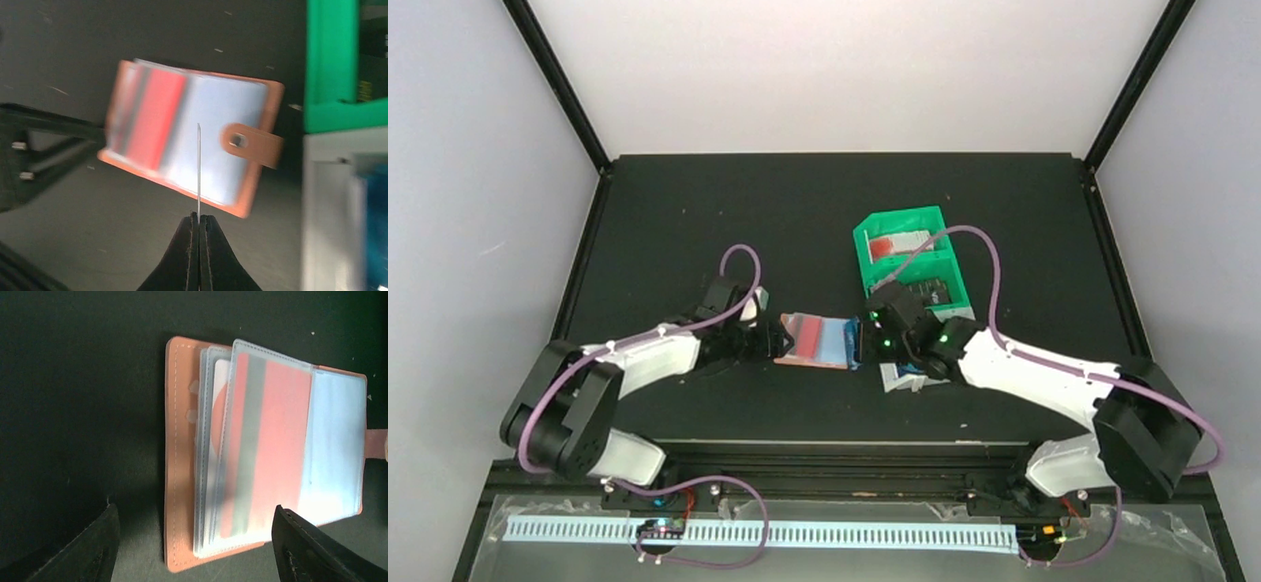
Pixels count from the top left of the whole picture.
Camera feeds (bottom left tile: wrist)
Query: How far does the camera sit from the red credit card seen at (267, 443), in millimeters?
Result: around 121 mm
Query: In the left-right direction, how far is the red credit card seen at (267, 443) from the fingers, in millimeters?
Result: 36 mm to the right
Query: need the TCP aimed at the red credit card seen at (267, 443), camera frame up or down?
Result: up
